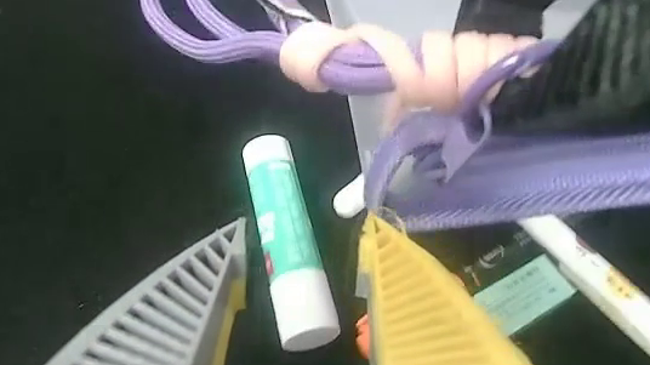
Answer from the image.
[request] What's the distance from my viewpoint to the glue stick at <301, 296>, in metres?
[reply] Maybe 0.187 m.
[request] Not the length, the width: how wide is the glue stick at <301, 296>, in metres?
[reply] Something like 0.019 m.
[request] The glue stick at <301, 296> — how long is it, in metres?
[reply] I'd say 0.085 m.
